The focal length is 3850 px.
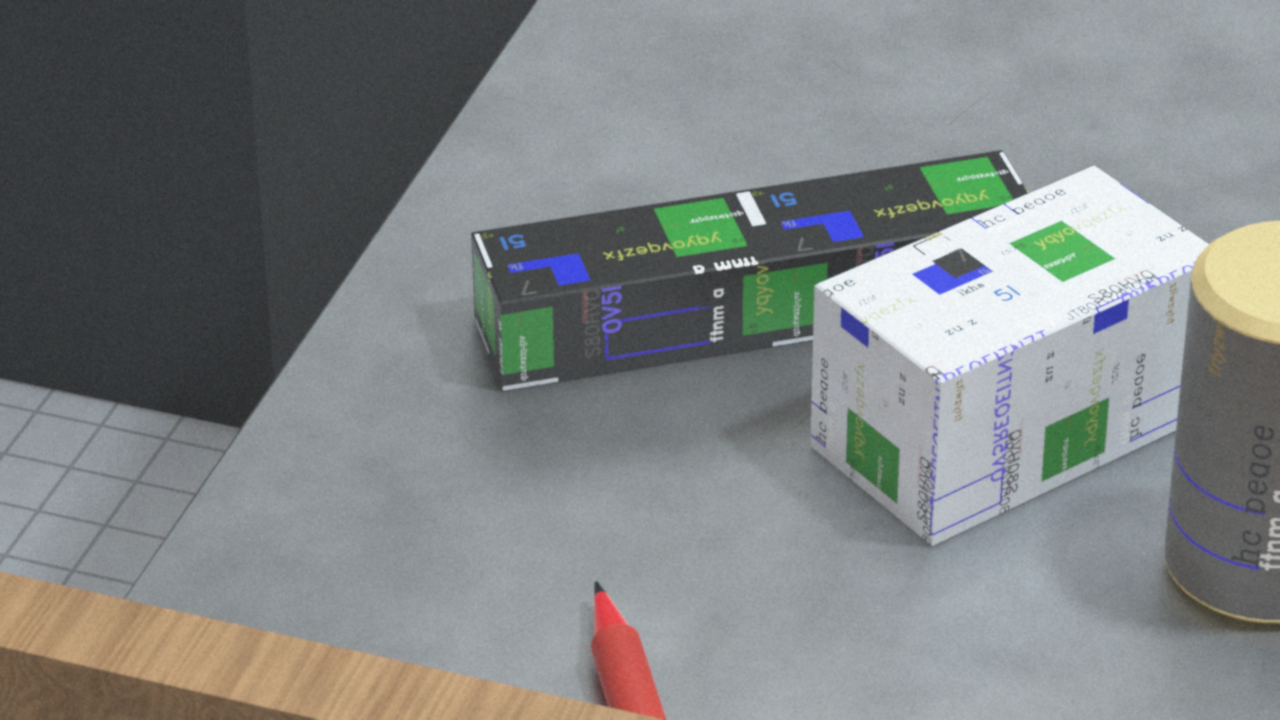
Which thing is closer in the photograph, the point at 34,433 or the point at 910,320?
the point at 910,320

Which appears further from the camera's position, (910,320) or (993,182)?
(993,182)

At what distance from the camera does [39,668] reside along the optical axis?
0.727 metres

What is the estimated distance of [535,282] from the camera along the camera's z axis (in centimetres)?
136.6

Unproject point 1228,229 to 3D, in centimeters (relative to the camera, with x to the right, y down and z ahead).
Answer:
(22.3, -4.9, 145.9)

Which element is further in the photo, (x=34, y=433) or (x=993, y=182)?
(x=34, y=433)

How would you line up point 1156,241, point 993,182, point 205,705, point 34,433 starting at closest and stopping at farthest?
point 205,705, point 1156,241, point 993,182, point 34,433

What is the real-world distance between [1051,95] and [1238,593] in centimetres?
32.7

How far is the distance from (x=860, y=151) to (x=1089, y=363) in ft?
0.727

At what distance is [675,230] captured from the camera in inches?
54.77

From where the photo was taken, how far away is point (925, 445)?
1.288 meters

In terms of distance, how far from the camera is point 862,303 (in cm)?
130.1

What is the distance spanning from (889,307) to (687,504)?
100mm

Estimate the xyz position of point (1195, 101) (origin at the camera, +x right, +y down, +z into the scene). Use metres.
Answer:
(0.221, -0.103, 1.530)

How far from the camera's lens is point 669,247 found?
4.536ft

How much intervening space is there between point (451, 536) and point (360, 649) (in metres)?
0.065

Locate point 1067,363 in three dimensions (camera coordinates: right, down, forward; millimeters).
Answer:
(144, 1, 1301)

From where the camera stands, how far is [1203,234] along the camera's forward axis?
1.456m

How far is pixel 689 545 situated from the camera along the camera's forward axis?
130.9 centimetres

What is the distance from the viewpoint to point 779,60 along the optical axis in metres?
1.557

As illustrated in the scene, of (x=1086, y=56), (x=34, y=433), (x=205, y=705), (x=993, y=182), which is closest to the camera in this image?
(x=205, y=705)

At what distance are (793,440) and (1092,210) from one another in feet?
0.433

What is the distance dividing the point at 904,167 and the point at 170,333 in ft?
3.465
